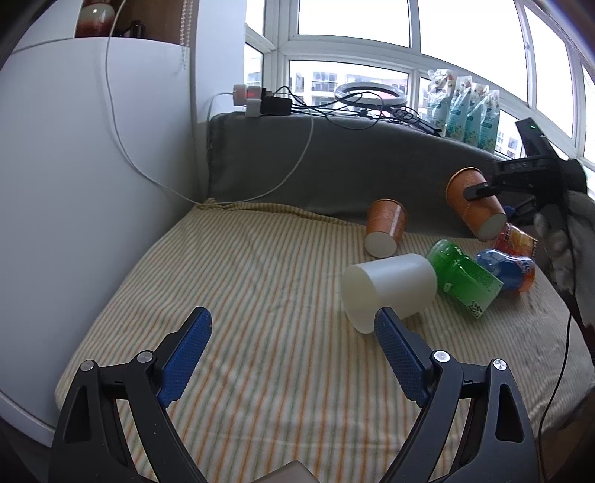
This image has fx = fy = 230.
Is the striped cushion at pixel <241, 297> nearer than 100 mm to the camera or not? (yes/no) no
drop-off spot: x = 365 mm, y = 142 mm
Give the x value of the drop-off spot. The x value of the drop-off spot is 365 mm.
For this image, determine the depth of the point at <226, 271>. around 303 mm
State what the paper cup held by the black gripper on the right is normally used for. Holding drinks
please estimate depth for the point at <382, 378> around 179 mm
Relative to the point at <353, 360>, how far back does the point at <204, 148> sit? around 266 mm
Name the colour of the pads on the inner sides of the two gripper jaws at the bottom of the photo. Blue
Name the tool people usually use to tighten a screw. A screwdriver
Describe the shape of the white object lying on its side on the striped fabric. Cylindrical
